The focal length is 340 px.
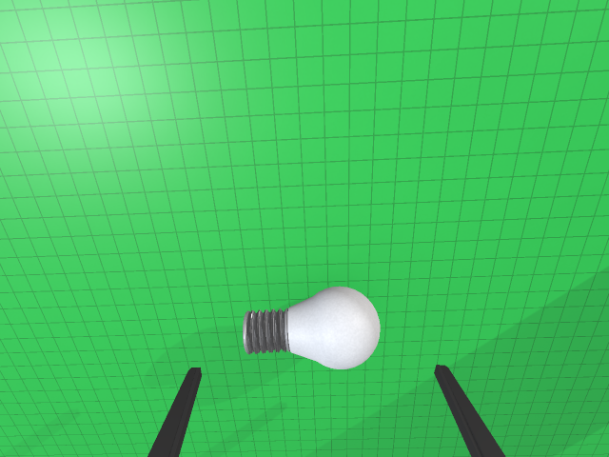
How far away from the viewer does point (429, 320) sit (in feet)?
0.492

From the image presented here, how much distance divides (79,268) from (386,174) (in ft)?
0.423

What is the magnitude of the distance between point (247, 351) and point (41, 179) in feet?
0.325

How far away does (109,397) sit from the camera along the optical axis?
0.565 feet

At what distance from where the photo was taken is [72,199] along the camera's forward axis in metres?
0.128

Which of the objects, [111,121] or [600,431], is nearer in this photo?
[111,121]

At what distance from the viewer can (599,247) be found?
134 mm

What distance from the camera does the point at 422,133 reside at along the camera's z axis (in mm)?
117

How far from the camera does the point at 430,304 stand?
0.480 ft

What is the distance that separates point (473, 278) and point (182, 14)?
0.142 metres

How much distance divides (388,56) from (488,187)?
59mm

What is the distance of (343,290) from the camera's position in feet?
0.420

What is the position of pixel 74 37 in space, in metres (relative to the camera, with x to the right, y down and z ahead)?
(-0.071, -0.059, 0.106)

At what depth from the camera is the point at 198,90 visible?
11.2 centimetres

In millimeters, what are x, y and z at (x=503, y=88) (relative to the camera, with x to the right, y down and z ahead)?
(65, -46, 111)

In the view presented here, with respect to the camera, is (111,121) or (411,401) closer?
(111,121)

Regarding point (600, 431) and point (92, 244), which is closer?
point (92, 244)

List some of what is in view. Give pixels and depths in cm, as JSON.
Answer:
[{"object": "bulb", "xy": [318, 328], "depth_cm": 12.0}]
